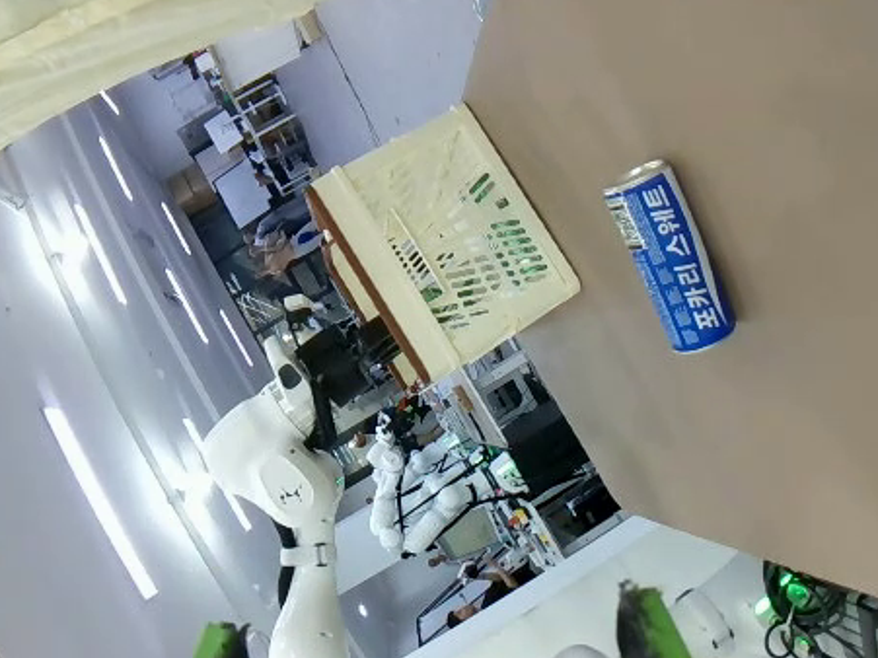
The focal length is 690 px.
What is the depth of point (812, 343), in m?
0.414
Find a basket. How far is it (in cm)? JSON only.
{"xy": [444, 250], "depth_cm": 72.6}
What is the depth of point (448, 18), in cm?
246.7
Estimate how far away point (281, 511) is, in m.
0.833
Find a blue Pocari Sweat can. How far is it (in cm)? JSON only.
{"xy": [647, 205], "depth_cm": 44.5}
